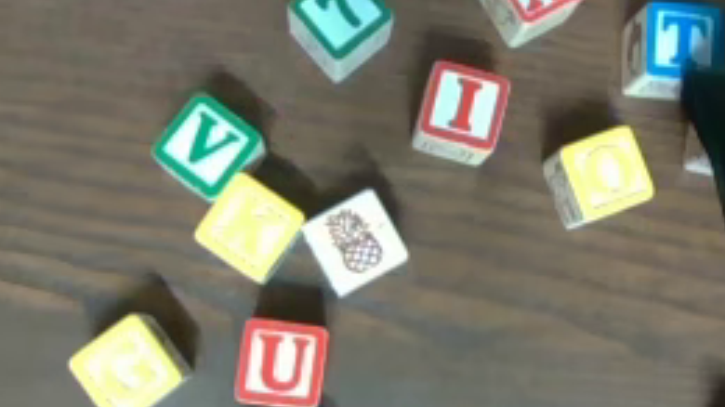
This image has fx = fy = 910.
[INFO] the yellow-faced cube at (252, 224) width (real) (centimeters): 3.0
